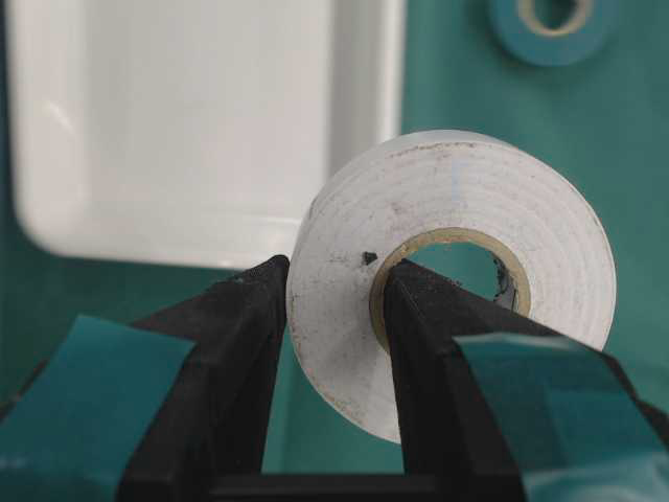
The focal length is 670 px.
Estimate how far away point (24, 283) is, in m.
0.446
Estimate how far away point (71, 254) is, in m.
0.402
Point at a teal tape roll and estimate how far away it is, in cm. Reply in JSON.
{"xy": [541, 46], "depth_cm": 38.9}
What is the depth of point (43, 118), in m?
0.398
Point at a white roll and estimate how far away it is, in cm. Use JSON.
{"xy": [421, 188], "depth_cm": 12.8}
